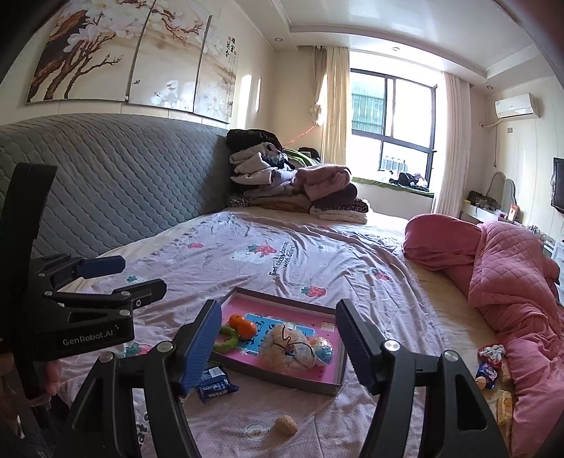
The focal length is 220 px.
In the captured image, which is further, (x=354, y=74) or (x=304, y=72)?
(x=354, y=74)

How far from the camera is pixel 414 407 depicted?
0.232m

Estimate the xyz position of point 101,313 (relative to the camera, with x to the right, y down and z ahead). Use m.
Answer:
(-0.105, 0.046, 0.086)

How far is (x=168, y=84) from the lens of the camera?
3.404 feet

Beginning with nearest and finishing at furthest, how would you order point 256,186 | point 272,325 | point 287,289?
1. point 272,325
2. point 287,289
3. point 256,186

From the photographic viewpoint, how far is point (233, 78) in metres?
1.732

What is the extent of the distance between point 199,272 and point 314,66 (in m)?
3.160

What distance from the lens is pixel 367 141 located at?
125.18 inches

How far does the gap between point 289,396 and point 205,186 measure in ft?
4.207

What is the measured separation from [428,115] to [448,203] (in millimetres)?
1676

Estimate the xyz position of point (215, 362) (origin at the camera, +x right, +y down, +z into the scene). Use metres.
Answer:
(-0.126, 0.247, 0.335)

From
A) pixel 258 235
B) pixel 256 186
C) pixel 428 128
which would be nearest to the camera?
pixel 258 235

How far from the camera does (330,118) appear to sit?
8.152 feet

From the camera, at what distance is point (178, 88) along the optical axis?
44.76 inches

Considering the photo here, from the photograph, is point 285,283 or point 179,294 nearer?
point 179,294

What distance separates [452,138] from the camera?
2.091 meters

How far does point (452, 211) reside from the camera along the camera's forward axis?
7.615ft

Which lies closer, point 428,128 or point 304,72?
point 304,72

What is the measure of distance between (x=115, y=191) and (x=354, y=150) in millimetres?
3366

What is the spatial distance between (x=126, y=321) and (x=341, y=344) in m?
0.430

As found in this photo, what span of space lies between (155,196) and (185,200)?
0.772ft

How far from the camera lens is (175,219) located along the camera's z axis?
42.33 inches

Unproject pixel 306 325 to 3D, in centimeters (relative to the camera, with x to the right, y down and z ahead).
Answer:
(5.8, 22.4, 46.7)
